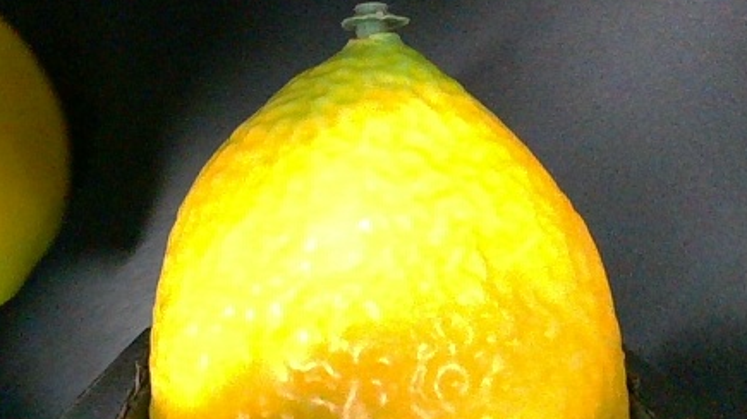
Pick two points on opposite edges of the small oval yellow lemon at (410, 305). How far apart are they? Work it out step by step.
Actual span ≈ 5.5 cm
Edges: (155, 305), (613, 305)
Span in pixels = 613 − 155 = 458 px
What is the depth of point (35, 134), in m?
0.14
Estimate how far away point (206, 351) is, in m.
0.07
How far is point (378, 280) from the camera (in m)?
0.07
